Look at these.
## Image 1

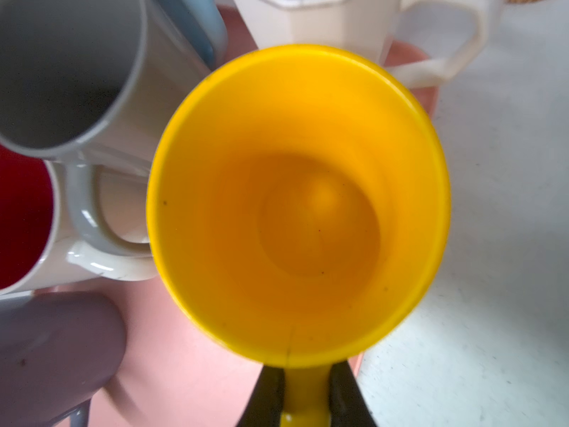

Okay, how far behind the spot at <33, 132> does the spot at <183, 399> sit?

8.5 centimeters

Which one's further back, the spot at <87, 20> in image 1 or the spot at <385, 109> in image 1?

The spot at <87, 20> in image 1

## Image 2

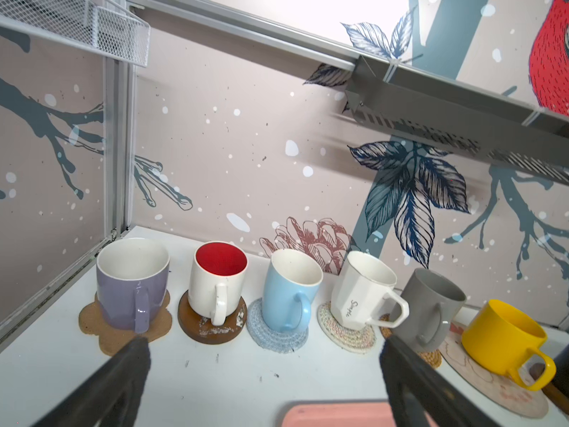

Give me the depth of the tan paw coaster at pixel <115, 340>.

29.2 centimeters

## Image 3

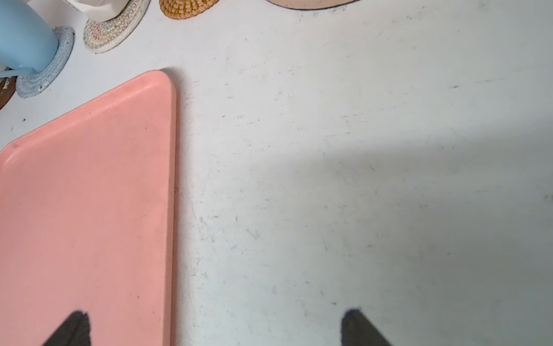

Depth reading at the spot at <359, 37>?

23.7 centimeters

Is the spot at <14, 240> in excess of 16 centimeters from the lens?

Yep

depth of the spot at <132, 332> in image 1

21.3 centimeters

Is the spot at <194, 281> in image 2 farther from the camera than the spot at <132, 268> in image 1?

Yep

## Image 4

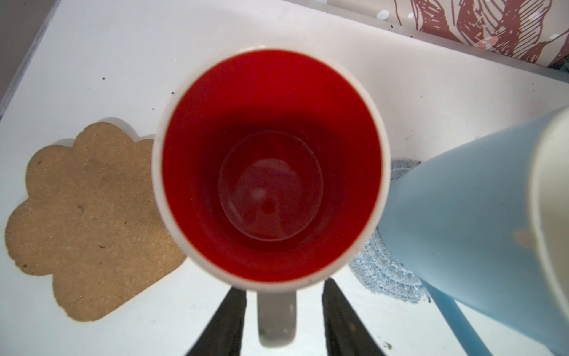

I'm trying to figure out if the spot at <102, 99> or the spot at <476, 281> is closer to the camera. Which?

The spot at <476, 281>

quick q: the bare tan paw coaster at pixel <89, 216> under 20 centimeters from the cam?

Yep

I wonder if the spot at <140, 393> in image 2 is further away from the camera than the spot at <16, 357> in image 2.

Nope

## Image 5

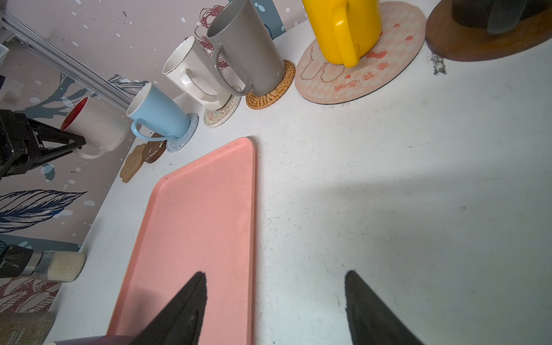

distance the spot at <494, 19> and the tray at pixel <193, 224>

38.5 centimeters

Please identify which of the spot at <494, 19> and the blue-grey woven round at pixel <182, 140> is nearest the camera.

The spot at <494, 19>

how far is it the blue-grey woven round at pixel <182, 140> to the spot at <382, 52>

41.8 centimeters

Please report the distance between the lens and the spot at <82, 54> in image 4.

16.7 centimeters

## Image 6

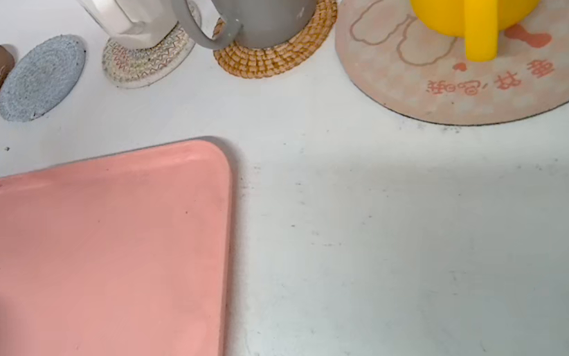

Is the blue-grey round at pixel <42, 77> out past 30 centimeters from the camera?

Yep

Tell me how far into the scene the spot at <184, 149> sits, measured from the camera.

34.2 centimeters

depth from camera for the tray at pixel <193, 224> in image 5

30.8 centimeters

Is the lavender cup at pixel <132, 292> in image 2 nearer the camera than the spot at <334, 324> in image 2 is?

Yep

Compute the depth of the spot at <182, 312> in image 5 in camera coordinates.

7.1 centimeters

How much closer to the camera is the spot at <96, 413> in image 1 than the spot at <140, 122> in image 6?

17.0 centimeters

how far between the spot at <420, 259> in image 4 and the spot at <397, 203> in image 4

3.1 centimeters

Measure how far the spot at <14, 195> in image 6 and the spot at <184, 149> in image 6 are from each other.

17.4 centimeters

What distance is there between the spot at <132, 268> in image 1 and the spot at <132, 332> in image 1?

9.3 centimeters

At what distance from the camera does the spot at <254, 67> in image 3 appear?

26.6 centimeters

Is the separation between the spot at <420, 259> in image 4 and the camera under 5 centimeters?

Nope

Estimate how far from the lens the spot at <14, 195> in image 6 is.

38.7 centimeters

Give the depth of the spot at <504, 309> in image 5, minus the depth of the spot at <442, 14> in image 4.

-9.2 centimeters

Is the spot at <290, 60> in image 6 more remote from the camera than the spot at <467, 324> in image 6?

Yep

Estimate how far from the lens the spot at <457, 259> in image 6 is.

26.5 centimeters

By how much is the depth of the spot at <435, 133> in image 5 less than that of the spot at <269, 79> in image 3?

7.5 centimeters

